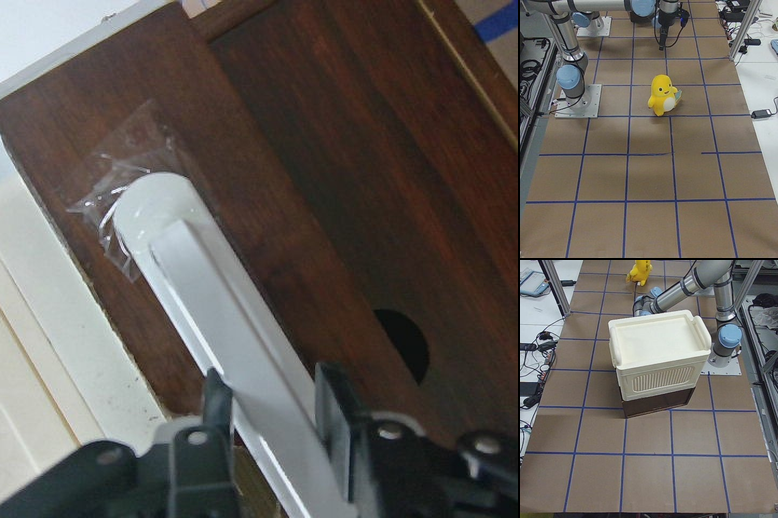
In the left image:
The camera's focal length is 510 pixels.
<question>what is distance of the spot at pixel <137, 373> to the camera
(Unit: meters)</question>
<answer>Approximately 0.220 m.</answer>
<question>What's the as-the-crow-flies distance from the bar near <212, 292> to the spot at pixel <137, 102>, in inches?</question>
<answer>Approximately 3.4 in.</answer>
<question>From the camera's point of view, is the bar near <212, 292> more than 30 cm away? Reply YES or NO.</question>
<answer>NO.</answer>
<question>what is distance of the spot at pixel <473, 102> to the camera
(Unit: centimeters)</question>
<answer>Approximately 22.7 cm.</answer>
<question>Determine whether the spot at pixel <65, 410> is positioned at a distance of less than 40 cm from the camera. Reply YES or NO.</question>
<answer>YES.</answer>
